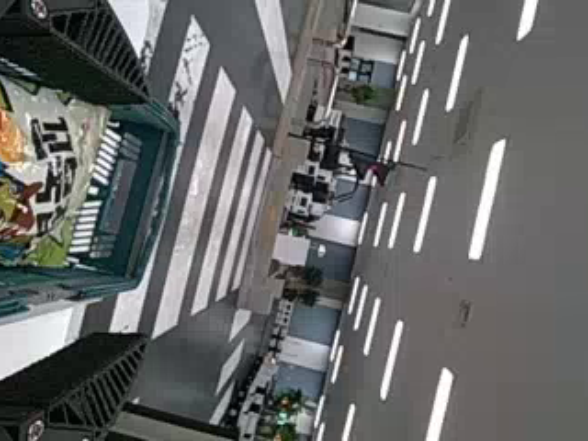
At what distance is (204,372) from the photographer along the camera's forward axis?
17.712ft

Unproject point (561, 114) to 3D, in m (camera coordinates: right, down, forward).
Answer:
(2.129, -0.843, 3.113)

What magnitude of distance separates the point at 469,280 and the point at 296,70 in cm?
431.1

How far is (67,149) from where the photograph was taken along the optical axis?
36.2 centimetres

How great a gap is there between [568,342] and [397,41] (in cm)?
1501.3

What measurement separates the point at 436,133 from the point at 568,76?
4.060m

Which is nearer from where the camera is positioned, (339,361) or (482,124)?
(482,124)

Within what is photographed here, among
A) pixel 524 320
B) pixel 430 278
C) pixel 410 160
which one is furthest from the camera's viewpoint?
pixel 410 160

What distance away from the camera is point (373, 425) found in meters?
6.426

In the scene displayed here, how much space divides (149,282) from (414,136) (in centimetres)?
769.5

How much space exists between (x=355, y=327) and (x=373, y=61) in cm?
1009.3

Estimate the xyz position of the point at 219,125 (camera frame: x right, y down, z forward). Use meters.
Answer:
(-0.656, -0.837, 3.524)

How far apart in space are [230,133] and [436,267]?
327.4cm

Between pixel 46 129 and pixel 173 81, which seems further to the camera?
pixel 173 81

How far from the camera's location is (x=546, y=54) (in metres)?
3.640

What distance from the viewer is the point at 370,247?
11851 millimetres

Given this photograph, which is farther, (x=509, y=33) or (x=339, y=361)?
(x=339, y=361)

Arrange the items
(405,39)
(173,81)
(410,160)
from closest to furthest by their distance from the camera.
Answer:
(173,81), (410,160), (405,39)

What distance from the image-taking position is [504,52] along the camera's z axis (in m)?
4.777

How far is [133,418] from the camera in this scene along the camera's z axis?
2.895m

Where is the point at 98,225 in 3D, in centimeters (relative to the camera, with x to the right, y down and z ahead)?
(-23.2, 0.5, 47.4)

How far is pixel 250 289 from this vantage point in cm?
679.2

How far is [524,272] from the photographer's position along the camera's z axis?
306.7 cm
